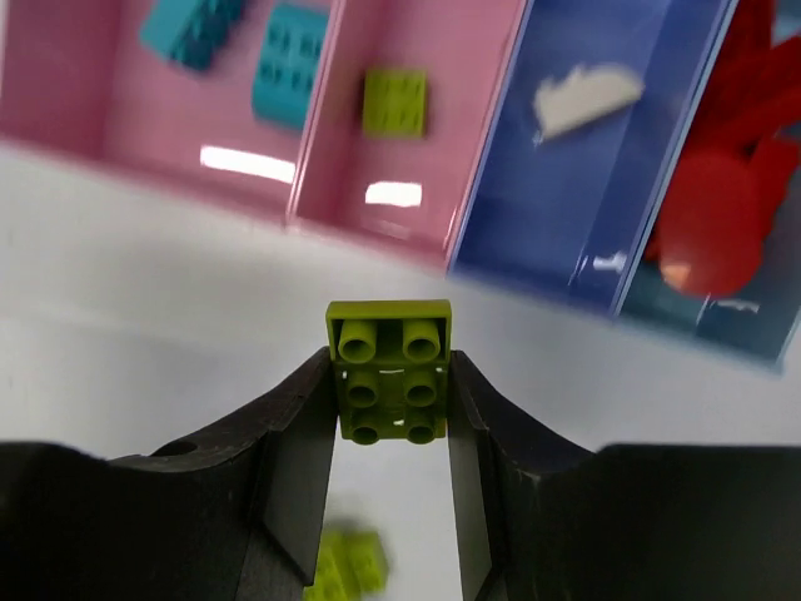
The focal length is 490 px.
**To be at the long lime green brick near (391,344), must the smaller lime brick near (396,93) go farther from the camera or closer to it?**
Closer

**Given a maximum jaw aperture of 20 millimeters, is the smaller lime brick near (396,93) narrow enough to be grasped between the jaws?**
No

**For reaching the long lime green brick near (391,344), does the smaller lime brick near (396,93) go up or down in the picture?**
Down

